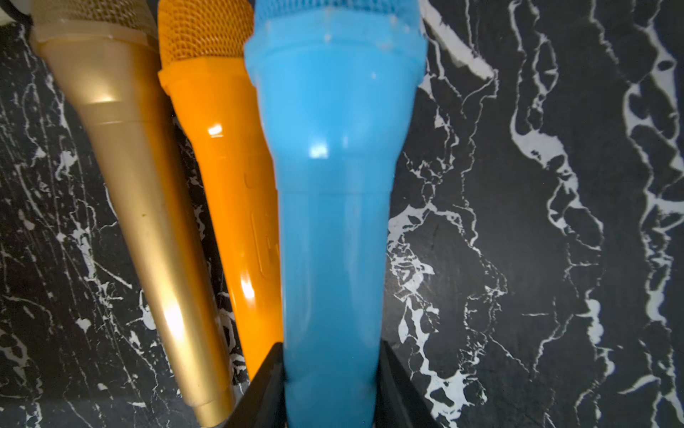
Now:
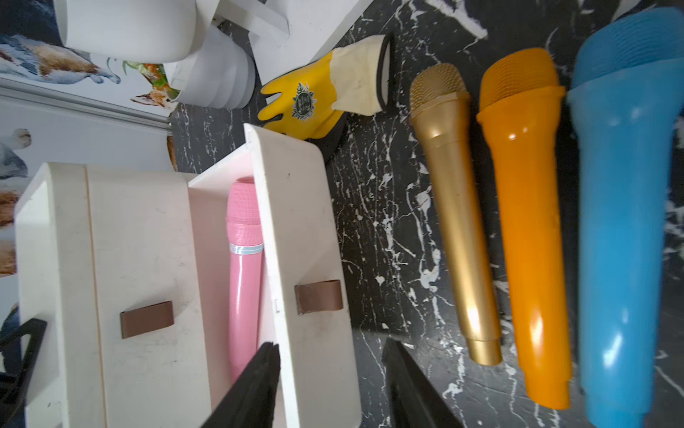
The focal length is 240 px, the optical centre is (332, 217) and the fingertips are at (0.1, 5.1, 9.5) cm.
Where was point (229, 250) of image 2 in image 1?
out of view
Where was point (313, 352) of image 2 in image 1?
out of view
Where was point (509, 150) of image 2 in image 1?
[211, 150]
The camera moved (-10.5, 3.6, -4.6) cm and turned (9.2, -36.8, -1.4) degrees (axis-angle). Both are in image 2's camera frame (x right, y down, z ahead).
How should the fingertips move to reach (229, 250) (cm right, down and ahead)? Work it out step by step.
In image 1: out of view, so can't triangulate
Depth: about 28.6 cm
Right of the camera: about -12.2 cm
Down from the camera: about 3.7 cm
Offset = (right, down, depth) - fingertips = (-12.2, 3.7, 28.6) - (0.1, 5.1, 9.5) = (-12.3, -1.4, 19.1) cm
Between the fingers? no
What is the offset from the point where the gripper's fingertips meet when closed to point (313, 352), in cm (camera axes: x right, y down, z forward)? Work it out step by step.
In image 1: out of view, so can't triangulate
Depth: about 18.6 cm
Right of the camera: about -1.4 cm
Down from the camera: about 9.8 cm
Offset = (right, down, depth) - fingertips = (-1.4, 9.8, 18.6) - (0.1, 5.1, 9.5) = (-1.5, 4.7, 9.1) cm
Between the fingers? no
